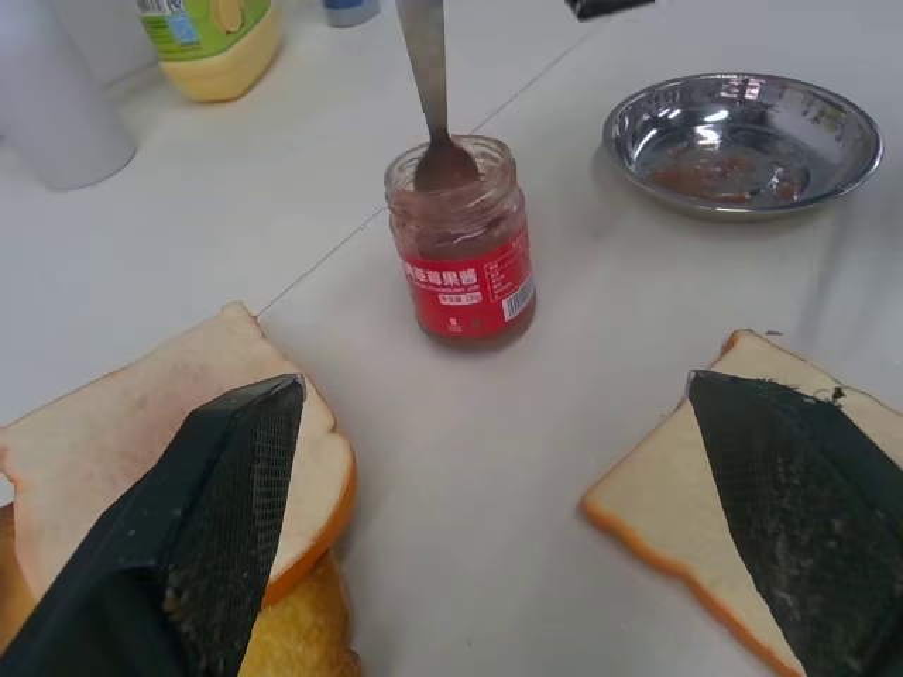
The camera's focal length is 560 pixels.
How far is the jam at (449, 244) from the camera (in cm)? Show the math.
Physical size ~ 5.1 cm
Opposite edges: (399, 251), (527, 235)
Size in pixels = sqrt((527 - 399)**2 + (251 - 235)**2) = 129 px
Distance = focal length * physical size / size in pixels = 560 * 5.1 / 129 = 22.1 cm
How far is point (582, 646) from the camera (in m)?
0.175
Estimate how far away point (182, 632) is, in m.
0.058
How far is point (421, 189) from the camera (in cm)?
21.2
